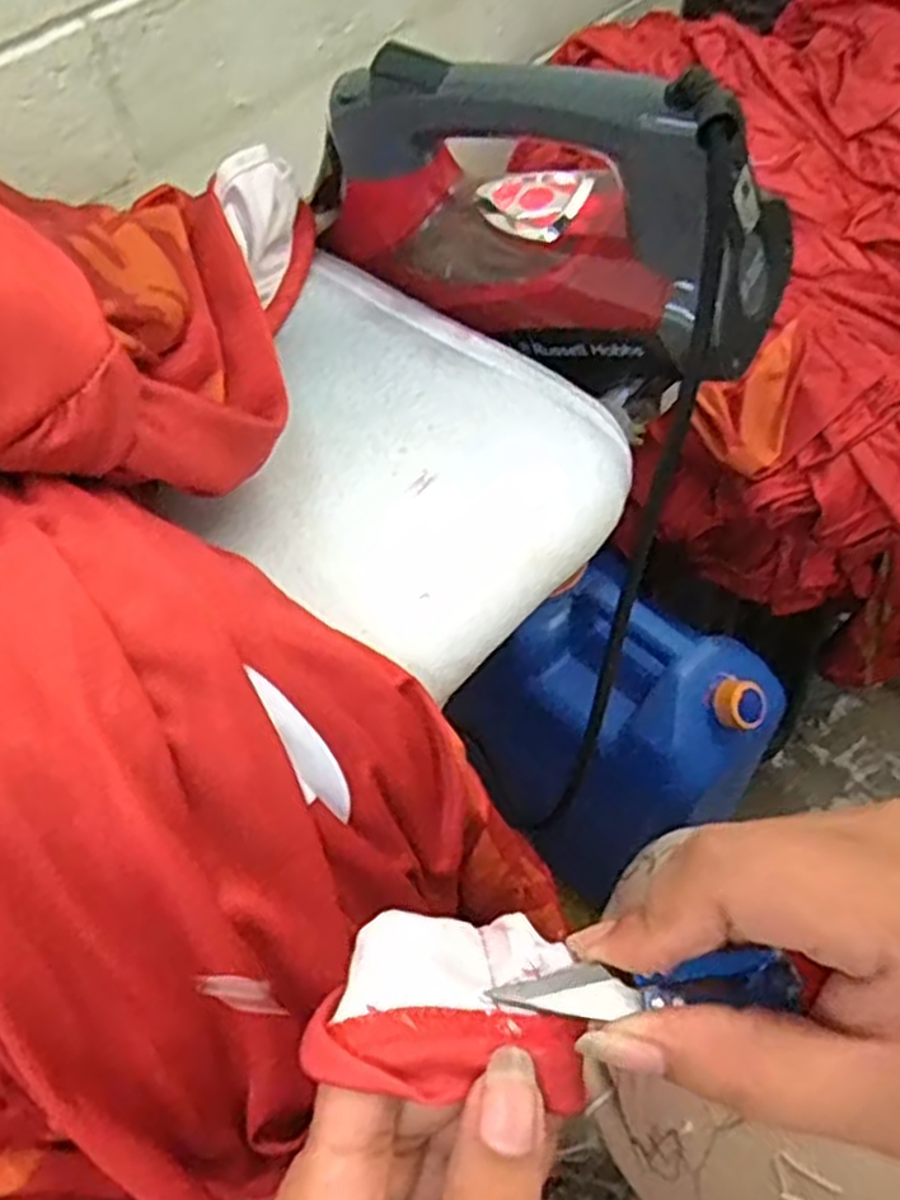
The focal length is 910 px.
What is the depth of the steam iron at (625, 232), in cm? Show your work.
Edges: (313, 205), (786, 205)
Actual size across the view ≈ 24.2 cm
Size in pixels = 786 - 313 = 473 px
Distance = focal length · actual size / size in pixels = 910 · 24.2 / 473 = 46.6 cm
